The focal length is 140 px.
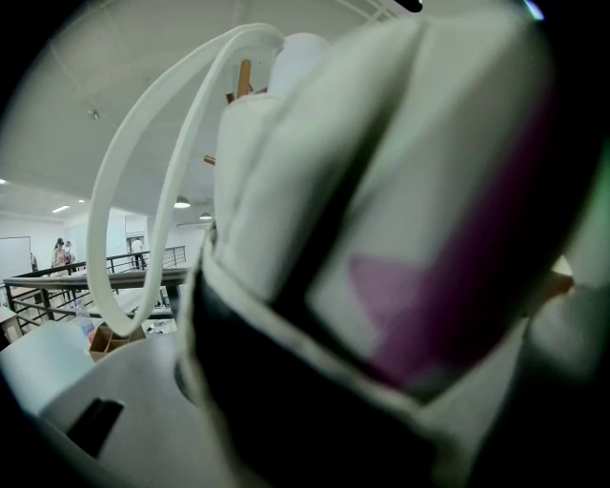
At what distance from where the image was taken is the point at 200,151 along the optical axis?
2936 millimetres

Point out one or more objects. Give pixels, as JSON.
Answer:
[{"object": "umbrella", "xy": [381, 237]}]
